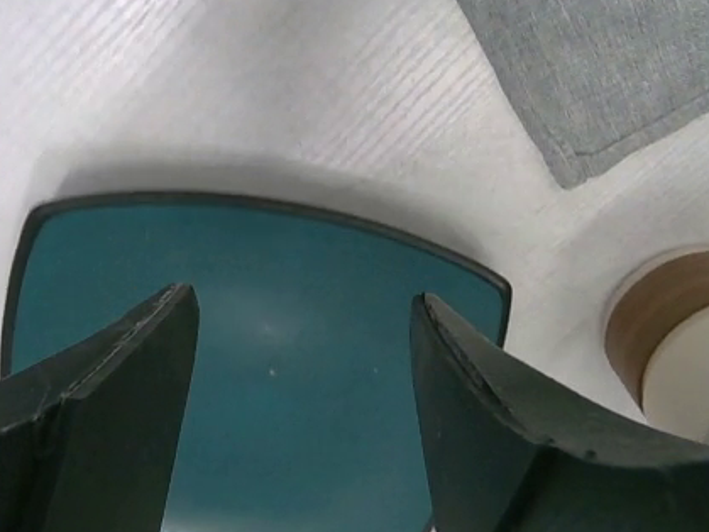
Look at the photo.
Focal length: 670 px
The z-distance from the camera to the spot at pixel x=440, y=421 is 11.5 centimeters.
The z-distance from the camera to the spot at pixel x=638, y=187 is 25.3 centimeters.
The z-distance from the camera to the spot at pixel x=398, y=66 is 22.2 centimeters.
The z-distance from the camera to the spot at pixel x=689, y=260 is 25.9 centimeters.
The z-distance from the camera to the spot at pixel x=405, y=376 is 26.6 centimeters.
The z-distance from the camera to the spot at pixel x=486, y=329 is 25.3 centimeters.
